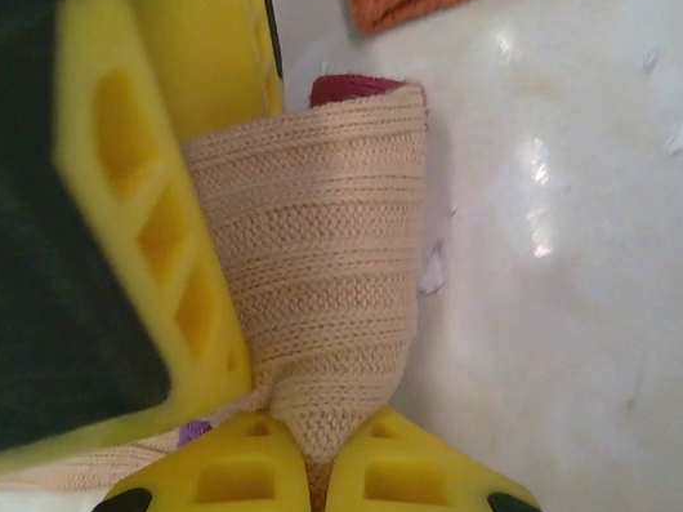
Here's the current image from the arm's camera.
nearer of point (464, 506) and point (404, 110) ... point (464, 506)
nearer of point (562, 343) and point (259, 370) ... point (259, 370)
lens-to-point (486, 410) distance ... 0.105 metres
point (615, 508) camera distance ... 0.095 metres
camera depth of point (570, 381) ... 0.100 metres
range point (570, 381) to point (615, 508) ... 0.023 metres
